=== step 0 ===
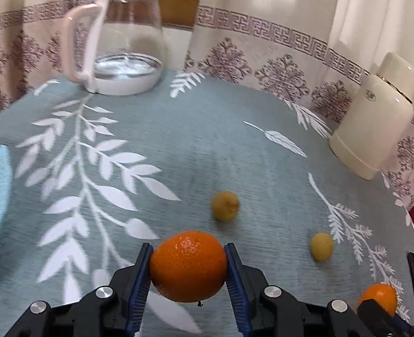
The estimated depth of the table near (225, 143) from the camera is 30 cm.
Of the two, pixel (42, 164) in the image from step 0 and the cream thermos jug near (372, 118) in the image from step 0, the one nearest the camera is pixel (42, 164) in the image from step 0.
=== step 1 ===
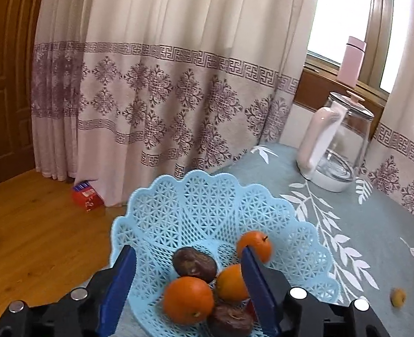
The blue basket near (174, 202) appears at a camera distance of 24 cm.
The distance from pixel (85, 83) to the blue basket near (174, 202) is 99 cm.
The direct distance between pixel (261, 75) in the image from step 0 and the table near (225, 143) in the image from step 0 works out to 34 cm.
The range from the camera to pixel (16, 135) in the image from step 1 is 115 cm.
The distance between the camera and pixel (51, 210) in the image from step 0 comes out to 16 cm.
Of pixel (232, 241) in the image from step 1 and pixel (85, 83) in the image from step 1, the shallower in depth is pixel (232, 241) in the image from step 1.
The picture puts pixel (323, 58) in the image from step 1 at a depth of 68 cm.
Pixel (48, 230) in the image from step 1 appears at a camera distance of 95 cm.
